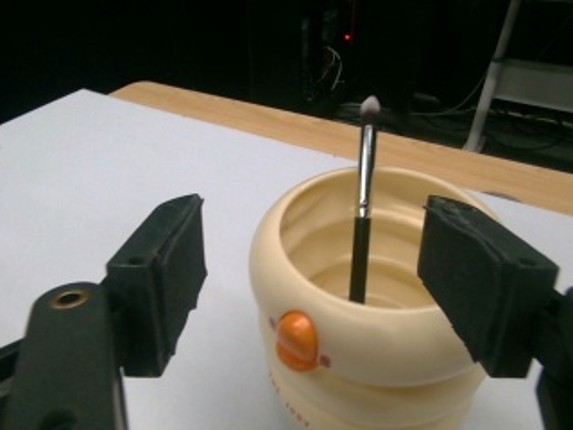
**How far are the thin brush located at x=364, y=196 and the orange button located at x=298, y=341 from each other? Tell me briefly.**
Just about 7.0 centimetres.

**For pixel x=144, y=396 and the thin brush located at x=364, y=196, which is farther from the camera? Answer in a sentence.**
It's pixel x=144, y=396.

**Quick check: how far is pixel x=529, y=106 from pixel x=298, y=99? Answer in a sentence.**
My estimate is 103.7 centimetres.

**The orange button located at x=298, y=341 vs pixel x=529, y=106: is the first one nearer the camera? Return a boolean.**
True

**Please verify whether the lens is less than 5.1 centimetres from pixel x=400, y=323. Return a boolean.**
False

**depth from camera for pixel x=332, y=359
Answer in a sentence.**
It's about 12.1 centimetres away.

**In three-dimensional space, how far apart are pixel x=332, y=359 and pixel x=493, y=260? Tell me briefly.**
About 6.4 centimetres.

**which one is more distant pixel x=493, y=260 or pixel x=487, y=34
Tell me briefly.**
Pixel x=487, y=34.

